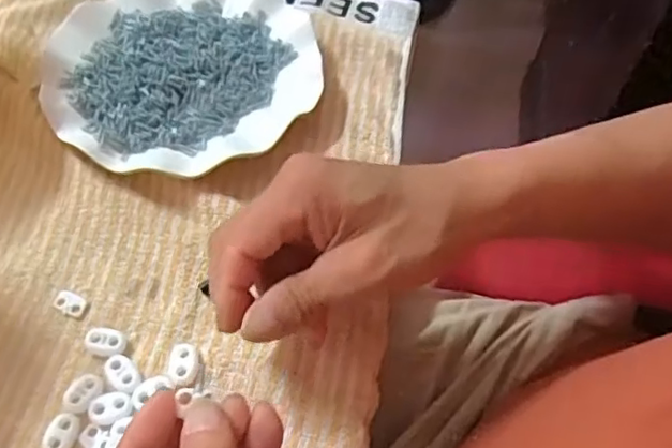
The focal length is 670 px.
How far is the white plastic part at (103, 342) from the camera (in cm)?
36.2
